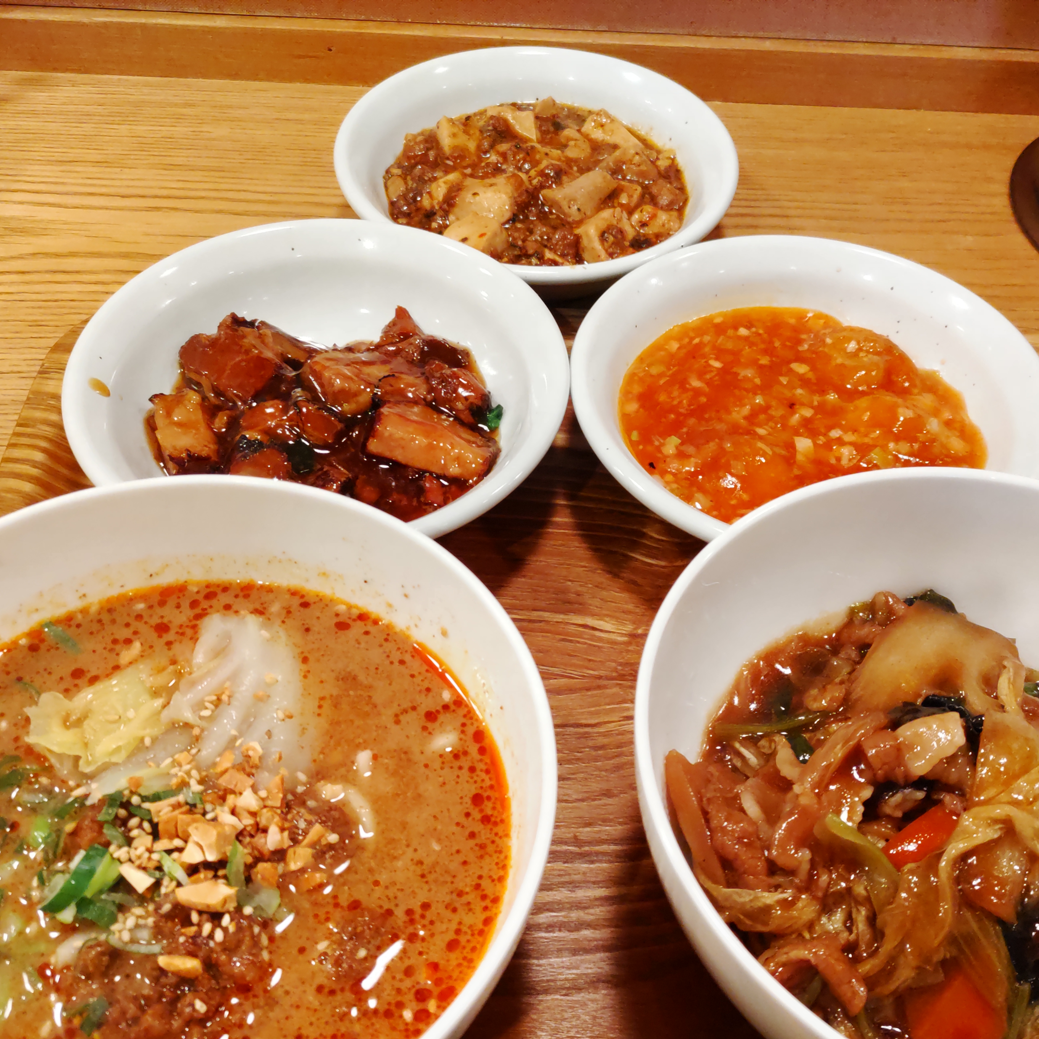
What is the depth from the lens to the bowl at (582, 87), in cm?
48.0
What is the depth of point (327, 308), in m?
0.371
